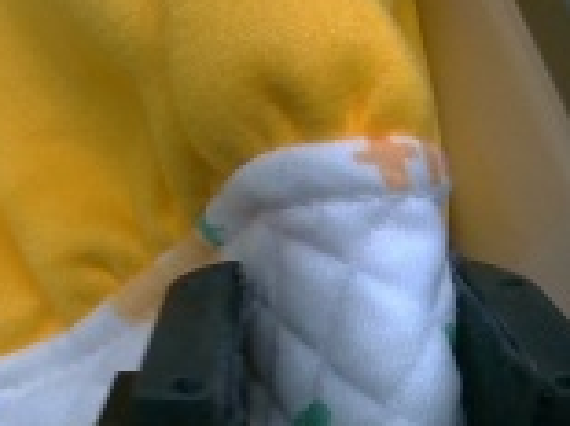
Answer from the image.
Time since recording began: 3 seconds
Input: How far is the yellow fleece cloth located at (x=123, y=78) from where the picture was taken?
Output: Approximately 0.102m.
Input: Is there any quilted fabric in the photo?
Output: Yes, some of the fabric is quilted.
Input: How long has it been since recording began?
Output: 3 seconds
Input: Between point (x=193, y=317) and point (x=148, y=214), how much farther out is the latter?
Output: Approximately 0.039m.
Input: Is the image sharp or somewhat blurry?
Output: It is somewhat blurry, with soft detail.
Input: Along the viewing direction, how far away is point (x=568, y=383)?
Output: Approximately 0.070m.
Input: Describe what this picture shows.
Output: A dark two-fingered gripper is positioned around a fold of white quilted fabric with orange and green marks, next to soft yellow cloth and a tan surface.
